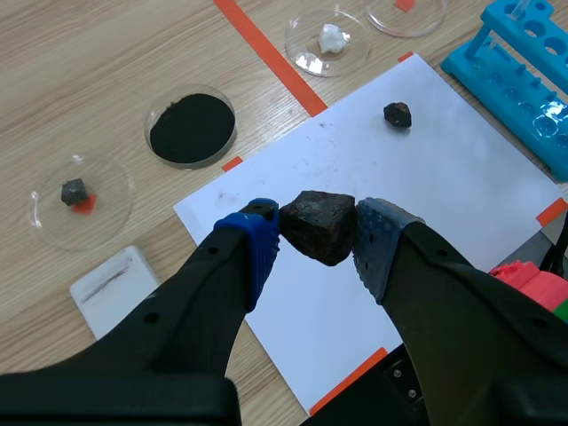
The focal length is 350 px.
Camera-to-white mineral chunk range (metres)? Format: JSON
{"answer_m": 0.360}
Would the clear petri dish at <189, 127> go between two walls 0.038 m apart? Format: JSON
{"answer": false}
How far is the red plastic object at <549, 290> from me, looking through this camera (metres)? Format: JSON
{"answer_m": 0.252}
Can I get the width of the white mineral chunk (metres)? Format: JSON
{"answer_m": 0.027}
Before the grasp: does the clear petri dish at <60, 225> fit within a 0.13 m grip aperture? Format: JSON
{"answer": true}
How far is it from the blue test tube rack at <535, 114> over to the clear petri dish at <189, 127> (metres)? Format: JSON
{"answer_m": 0.333}
